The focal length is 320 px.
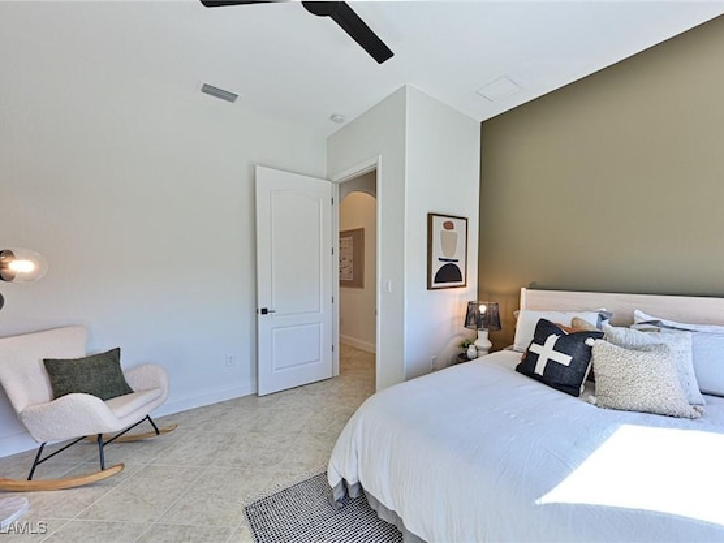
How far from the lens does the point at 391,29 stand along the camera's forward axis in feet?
6.73

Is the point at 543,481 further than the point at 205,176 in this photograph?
No

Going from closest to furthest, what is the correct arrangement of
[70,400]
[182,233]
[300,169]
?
[70,400] < [182,233] < [300,169]

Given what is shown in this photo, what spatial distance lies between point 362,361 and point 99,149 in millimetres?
3487

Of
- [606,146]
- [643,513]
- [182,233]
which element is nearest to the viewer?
[643,513]

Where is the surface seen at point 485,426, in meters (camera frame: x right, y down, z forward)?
(0.52, 0.65, 1.31)

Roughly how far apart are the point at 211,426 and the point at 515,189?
11.2 ft

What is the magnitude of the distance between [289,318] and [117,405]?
1523 mm

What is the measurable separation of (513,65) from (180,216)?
299cm

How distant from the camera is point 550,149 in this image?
2.78 m

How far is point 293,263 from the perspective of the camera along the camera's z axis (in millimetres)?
3376

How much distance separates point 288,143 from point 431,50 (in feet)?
5.77

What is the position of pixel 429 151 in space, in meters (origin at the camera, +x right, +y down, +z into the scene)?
(0.61, -1.07, 2.82)

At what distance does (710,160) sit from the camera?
1964mm

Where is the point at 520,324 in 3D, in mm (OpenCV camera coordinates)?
(1287, 431, 2518)

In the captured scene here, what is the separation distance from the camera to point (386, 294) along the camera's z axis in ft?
9.43

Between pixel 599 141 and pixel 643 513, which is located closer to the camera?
pixel 643 513

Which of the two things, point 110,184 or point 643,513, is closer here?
point 643,513

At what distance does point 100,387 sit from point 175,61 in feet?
7.86

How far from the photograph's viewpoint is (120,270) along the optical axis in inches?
104

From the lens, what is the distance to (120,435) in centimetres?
235

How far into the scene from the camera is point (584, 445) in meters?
1.15

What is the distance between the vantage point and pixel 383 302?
290cm
